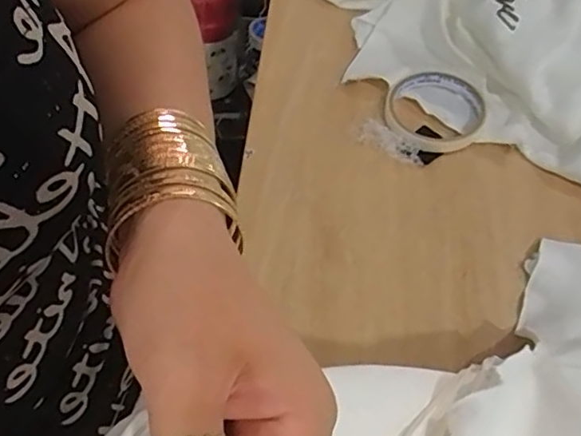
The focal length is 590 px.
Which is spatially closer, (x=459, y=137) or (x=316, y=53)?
(x=459, y=137)

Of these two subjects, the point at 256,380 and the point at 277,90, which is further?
the point at 277,90

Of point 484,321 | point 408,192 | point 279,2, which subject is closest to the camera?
point 484,321

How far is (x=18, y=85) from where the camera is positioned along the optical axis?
0.184 metres

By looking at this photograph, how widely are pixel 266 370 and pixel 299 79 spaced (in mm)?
434

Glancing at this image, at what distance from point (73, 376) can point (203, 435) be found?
245 millimetres

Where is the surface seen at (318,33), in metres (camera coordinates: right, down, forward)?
(0.029, -0.188, 0.601)

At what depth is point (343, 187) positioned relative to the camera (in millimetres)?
492

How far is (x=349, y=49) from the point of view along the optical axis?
59.2 cm

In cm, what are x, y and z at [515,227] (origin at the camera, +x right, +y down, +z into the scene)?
(17.9, 0.8, 48.0)

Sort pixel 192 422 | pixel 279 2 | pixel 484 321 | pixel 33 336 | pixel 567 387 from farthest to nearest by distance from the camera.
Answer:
pixel 279 2 > pixel 484 321 > pixel 567 387 > pixel 33 336 > pixel 192 422

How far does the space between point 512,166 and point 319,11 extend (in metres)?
0.256

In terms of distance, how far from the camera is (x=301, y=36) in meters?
0.593

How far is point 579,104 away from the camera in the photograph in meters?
0.506

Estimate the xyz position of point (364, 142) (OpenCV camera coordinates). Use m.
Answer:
(0.064, -0.066, 0.518)

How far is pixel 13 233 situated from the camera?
18.9 cm

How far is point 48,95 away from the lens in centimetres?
19.3

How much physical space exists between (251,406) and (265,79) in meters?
0.438

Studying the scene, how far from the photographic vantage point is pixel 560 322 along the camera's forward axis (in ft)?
1.394

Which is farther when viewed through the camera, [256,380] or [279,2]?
[279,2]

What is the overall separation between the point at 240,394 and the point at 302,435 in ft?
0.066

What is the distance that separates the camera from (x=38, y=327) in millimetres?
289

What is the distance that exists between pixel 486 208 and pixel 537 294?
0.080m
